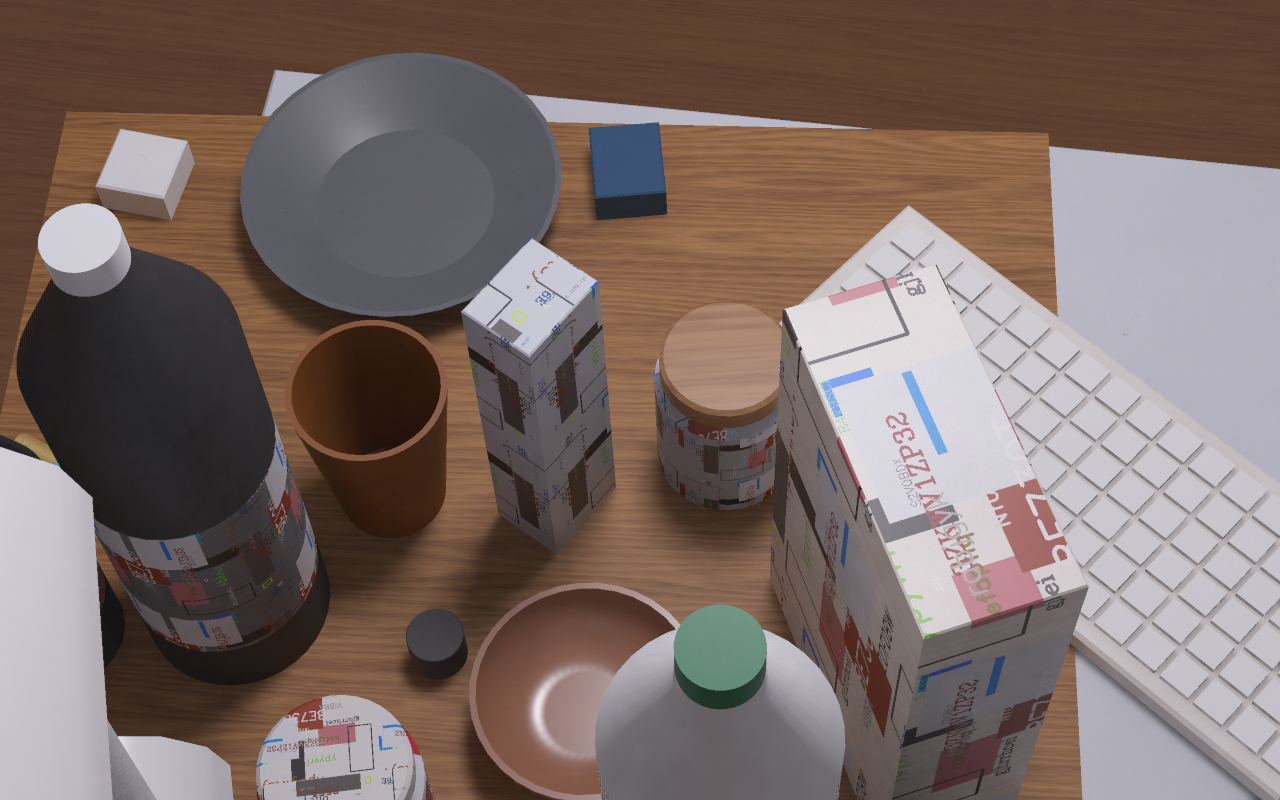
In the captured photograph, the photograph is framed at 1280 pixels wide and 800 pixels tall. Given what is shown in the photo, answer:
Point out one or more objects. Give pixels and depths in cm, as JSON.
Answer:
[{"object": "jar", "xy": [719, 404], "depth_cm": 101.3}, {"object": "cylinder", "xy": [437, 644], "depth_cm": 104.0}]

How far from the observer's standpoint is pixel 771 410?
102.3 centimetres

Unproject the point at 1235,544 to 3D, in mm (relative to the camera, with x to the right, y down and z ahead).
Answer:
(280, 68, 1058)

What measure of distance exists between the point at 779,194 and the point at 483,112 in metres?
0.164

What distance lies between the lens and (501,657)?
1.039 m

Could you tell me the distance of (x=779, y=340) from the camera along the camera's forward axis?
102.9 cm

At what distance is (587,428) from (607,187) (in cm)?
18.7

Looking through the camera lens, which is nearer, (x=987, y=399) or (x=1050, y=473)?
(x=987, y=399)

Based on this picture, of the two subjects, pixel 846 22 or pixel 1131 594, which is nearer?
pixel 1131 594

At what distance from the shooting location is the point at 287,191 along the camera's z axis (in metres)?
1.182

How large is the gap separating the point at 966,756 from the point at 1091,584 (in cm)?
16.1

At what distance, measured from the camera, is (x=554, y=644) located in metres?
1.052

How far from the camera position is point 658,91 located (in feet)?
6.530

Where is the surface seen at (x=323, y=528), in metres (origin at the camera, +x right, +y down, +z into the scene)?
(-0.154, 0.063, 1.095)

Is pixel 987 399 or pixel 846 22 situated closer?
pixel 987 399

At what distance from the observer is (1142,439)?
108.7 centimetres

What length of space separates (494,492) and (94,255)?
0.315 metres

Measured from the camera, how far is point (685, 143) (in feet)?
3.950
